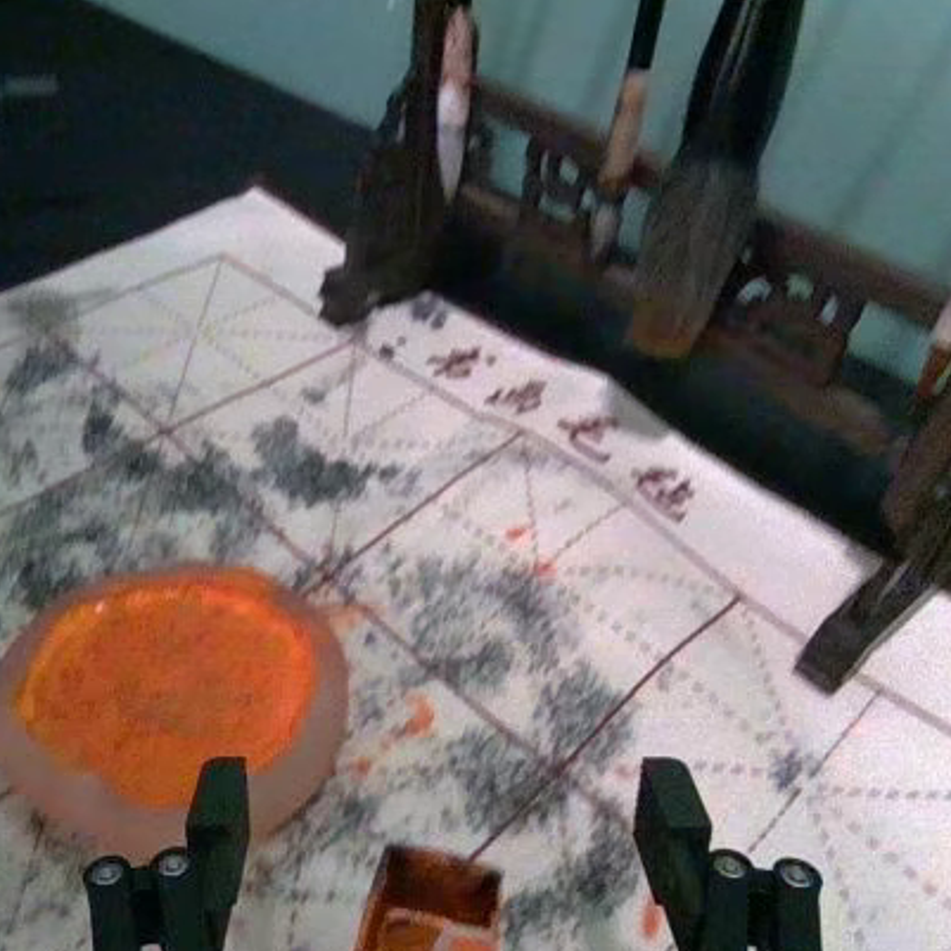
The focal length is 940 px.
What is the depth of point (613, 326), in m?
0.421
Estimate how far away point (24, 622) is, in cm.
29.7
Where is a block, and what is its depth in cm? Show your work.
Pixel: (425, 921)
Edge pixels: (364, 914), (499, 914)
Apparent size = 499 - 364 = 135 px
Physical size ≈ 2.9 cm
Distance from the camera = focal length × physical size / apparent size = 940 × 2.9 / 135 = 20.2 cm
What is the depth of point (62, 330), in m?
0.414
